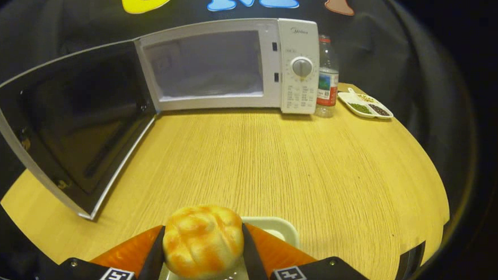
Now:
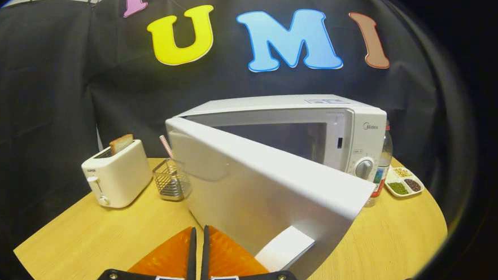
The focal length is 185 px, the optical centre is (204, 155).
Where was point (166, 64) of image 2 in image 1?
[133, 13]
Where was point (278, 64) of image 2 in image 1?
[235, 4]
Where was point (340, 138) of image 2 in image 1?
[274, 43]
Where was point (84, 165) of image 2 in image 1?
hidden
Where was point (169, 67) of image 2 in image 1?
[136, 16]
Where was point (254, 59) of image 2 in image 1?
[213, 1]
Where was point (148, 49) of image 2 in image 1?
[117, 5]
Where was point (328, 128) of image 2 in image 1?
[260, 35]
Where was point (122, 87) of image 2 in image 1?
[95, 40]
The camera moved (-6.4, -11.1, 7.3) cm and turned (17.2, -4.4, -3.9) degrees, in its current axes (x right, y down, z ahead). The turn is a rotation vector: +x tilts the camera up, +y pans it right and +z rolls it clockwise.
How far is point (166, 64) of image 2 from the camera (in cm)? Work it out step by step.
In image 1: (133, 13)
Lens distortion: too large to triangulate
Depth ≈ 68.0 cm
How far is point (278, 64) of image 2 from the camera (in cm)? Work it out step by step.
In image 1: (235, 4)
Lens distortion: too large to triangulate
Depth ≈ 54.1 cm
